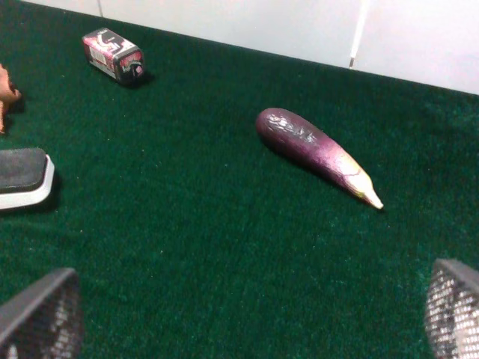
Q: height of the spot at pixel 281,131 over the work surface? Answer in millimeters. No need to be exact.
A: Roughly 34 mm
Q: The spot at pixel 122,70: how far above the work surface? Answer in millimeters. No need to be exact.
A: Roughly 24 mm
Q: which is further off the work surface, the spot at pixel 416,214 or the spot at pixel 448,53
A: The spot at pixel 448,53
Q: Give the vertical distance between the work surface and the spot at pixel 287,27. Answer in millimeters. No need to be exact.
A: Roughly 44 mm
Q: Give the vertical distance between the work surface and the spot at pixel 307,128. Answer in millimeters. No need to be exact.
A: Roughly 42 mm
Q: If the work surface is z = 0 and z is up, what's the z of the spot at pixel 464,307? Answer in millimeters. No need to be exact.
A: Roughly 289 mm
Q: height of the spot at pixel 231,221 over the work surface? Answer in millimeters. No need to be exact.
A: Roughly 0 mm
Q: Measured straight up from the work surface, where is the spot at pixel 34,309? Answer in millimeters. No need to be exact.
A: Roughly 291 mm
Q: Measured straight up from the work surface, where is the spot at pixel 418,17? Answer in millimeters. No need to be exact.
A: Roughly 90 mm
